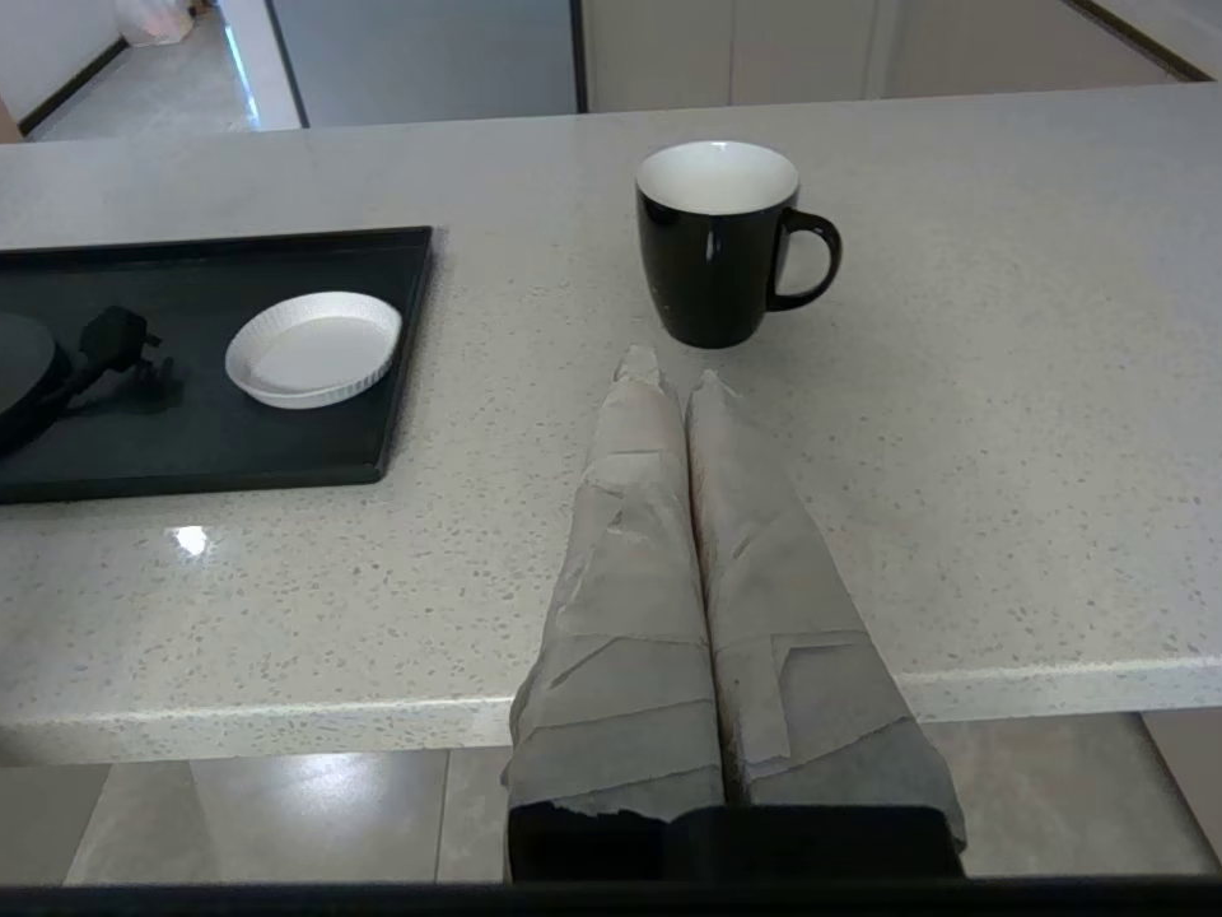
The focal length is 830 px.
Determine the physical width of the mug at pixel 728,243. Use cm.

9.1

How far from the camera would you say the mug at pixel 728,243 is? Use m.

0.426

